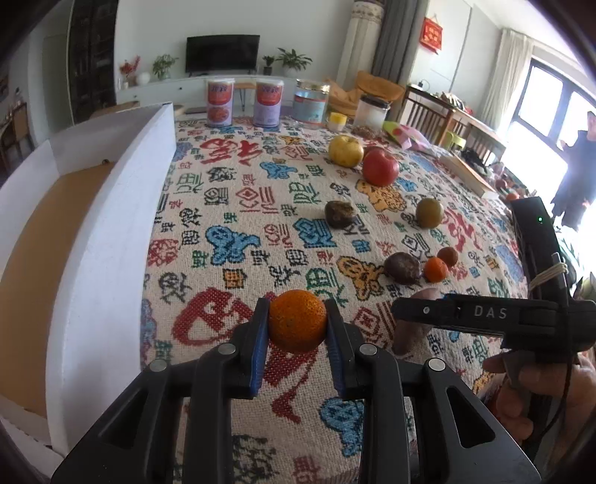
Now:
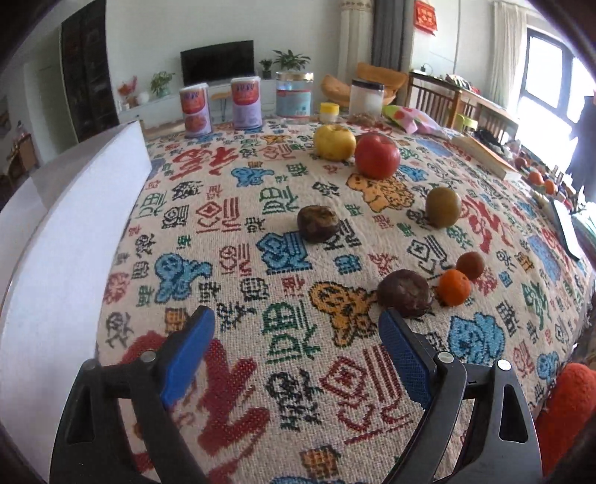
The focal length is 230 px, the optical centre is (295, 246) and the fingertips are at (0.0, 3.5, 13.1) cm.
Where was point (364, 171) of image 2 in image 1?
[369, 179]
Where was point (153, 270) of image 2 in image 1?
[204, 238]
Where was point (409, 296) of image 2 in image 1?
[406, 269]
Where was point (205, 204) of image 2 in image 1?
[242, 189]
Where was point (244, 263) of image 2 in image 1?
[286, 238]
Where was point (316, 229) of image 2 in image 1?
[340, 218]
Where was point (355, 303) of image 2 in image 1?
[368, 272]
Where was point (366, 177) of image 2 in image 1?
[370, 183]
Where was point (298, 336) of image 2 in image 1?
[332, 291]
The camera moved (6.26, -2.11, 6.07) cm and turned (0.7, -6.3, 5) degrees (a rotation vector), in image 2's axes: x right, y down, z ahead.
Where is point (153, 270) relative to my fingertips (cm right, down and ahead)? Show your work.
Same point in image 1: (204, 238)
Lens distortion: too large to triangulate
Depth ≈ 19.0 cm
Right of the camera ≈ -13.6 cm
Down from the camera ≈ 2.3 cm
Offset = (right, down, depth) - fingertips = (-13.6, 2.3, 19.0) - (0.0, 3.5, 13.1) = (-13.6, -1.2, 5.9) cm
Between the fingers? no
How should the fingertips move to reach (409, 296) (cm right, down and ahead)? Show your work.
Same point in image 1: (406, 269)
Lens distortion: too large to triangulate
Depth ≈ 15.0 cm
Right of the camera ≈ 8.3 cm
Down from the camera ≈ 3.6 cm
Offset = (right, down, depth) - fingertips = (8.3, 3.6, 15.0) - (0.0, 3.5, 13.1) = (8.3, 0.1, 1.9) cm
Between the fingers? no
